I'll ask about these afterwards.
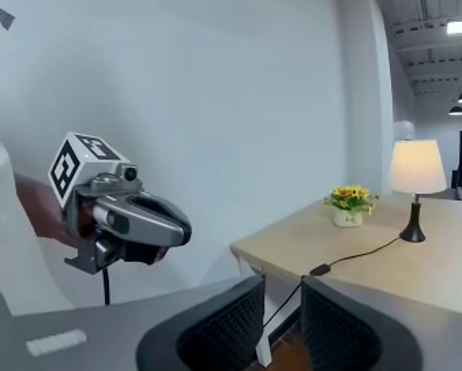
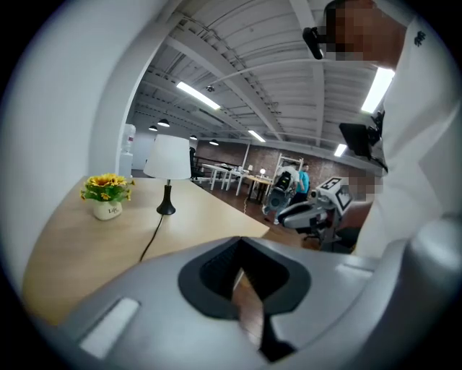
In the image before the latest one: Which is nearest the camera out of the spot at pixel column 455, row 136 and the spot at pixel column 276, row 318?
The spot at pixel column 276, row 318.
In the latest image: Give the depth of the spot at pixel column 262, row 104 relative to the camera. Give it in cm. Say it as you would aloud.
Two hundred sixty-five centimetres.
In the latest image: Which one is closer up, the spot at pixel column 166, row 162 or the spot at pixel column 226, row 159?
The spot at pixel column 166, row 162.
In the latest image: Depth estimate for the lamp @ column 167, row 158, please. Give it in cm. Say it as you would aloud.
Thirty-nine centimetres.
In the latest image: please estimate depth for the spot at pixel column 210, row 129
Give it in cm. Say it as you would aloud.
Four hundred eighty-four centimetres.
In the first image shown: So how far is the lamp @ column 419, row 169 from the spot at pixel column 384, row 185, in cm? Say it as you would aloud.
One hundred eleven centimetres.
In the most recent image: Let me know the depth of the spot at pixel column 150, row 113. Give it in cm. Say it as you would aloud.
Four hundred sixteen centimetres.
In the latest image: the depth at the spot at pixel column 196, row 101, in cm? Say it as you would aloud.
Three hundred fourteen centimetres.
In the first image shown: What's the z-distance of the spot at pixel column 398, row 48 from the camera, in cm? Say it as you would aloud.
Two hundred thirty-eight centimetres.
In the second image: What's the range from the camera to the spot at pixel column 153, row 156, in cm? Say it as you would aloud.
Thirty-eight centimetres.
